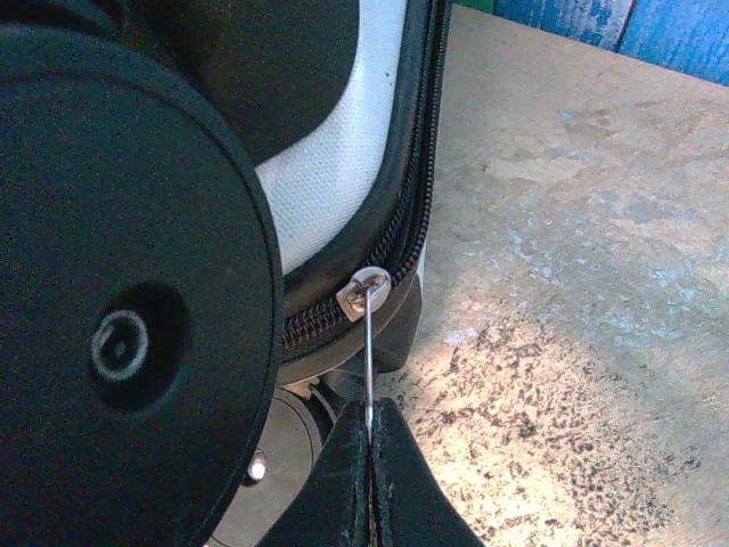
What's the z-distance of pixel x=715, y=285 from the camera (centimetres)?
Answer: About 20.0 centimetres.
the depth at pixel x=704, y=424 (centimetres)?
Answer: I'd estimate 17.5 centimetres.
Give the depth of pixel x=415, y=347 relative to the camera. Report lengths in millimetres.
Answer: That's 212 millimetres.
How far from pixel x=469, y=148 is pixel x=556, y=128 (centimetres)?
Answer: About 5.1 centimetres, straight-line.
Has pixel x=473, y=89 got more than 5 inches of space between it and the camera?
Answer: Yes
